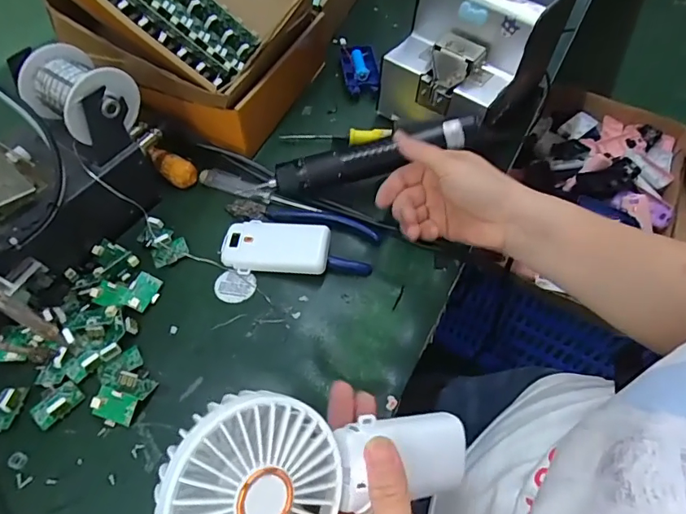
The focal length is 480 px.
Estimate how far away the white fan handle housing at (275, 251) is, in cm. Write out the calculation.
Opposite edges: (222, 243), (328, 251)
Physical span: about 9.5 cm
Span in pixels = sqrt((328 - 222)^2 + (251 - 243)^2) = 106 px
Distance from the camera = focal length * physical span / span in pixels = 480 * 9.5 / 106 = 43.0 cm
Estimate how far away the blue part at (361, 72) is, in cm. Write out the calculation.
Opposite edges: (357, 46), (357, 97)
Physical span: about 6.6 cm
Span in pixels = 97 - 46 = 51 px
Distance from the camera = focal length * physical span / span in pixels = 480 * 6.6 / 51 = 62.1 cm
